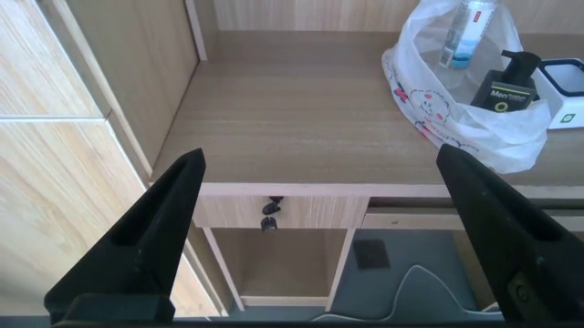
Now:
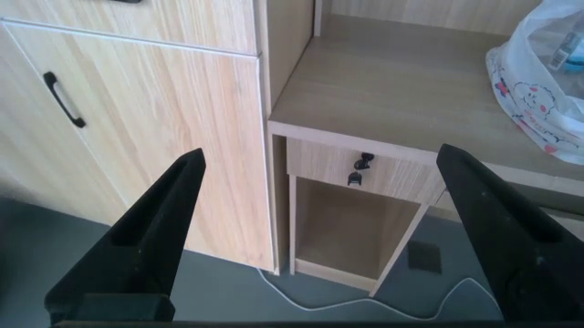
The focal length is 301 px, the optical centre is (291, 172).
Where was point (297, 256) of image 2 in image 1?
[241, 294]
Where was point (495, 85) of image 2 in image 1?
[394, 91]
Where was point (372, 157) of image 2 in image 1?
[281, 197]
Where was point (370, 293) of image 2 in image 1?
[326, 308]
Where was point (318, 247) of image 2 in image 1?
[263, 276]
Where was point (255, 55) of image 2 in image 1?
[102, 116]
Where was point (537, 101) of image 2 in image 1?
[433, 109]
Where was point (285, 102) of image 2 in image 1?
[169, 153]
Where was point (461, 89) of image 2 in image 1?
[363, 100]
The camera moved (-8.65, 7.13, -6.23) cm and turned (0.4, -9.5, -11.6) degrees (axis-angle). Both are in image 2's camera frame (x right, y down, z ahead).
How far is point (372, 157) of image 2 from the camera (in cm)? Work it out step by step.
Same point in image 1: (281, 197)
Lens distortion: small
With the camera's turn undone = (281, 197) rotated by (-0.4, 9.5, 11.6) degrees = (326, 202)
Parallax in x = 326 - 372 = -46 px
Pixels from centre = 326 - 291 = 35 px
Depth = (focal length × move right - pixels from centre × move ahead) / parallax = (301 × (-8.65) - 35 × (-6.23)) / (-46) = (-2603.65 - (-218.05)) / (-46) = -2385.6 / (-46) = 51.9 cm
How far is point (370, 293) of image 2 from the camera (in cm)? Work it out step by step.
Same point in image 1: (326, 308)
Lens distortion: small
With the camera's turn undone = (326, 308) rotated by (-0.4, 9.5, 11.6) degrees = (348, 324)
Parallax in y = 324 - 293 = 31 px
Pixels from centre = 324 - 172 = 152 px
Depth = (focal length × move down - pixels from centre × move ahead) / parallax = (301 × 7.13 - 152 × (-6.23)) / 31 = (2146.13 - (-946.96)) / 31 = 3093.09 / 31 = 99.8 cm
